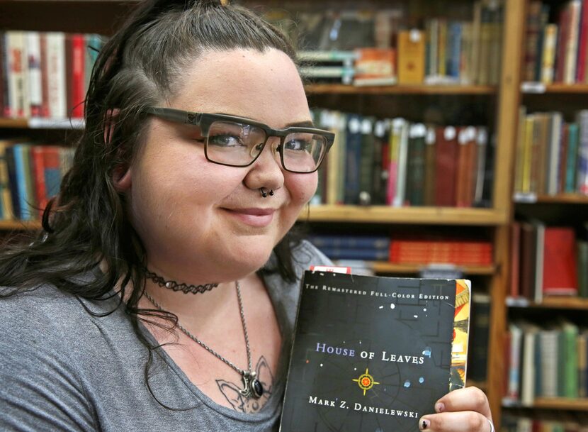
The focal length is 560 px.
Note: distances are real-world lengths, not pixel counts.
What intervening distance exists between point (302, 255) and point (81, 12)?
1799 millimetres

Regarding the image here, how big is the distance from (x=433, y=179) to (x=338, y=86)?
0.55 meters

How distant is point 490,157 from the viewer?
7.53 feet

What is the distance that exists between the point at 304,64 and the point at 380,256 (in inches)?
57.1

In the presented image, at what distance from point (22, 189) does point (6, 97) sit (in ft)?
1.25

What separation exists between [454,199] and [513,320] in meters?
0.66

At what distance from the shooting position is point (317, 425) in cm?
89

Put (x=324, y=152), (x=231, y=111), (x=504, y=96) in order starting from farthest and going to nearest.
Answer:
(x=504, y=96) → (x=324, y=152) → (x=231, y=111)

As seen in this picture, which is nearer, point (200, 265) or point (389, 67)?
point (200, 265)

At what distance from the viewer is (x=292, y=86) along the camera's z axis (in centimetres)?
86

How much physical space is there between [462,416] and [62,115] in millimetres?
2049

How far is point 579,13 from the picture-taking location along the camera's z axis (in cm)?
223

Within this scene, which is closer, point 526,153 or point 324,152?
point 324,152

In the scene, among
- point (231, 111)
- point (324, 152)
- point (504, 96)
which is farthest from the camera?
point (504, 96)

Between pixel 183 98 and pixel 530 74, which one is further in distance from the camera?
pixel 530 74

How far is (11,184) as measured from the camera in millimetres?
2344

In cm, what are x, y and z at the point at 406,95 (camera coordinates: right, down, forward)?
(48, -51, 235)

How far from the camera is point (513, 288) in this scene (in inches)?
93.4

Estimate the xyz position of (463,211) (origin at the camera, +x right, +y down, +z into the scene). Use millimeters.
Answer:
(701, -20, 2301)

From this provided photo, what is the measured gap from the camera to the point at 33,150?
233 cm

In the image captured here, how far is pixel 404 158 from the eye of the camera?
2.35m

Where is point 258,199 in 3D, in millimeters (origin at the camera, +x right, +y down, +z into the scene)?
(-54, -25, 840)

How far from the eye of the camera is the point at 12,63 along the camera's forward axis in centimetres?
229
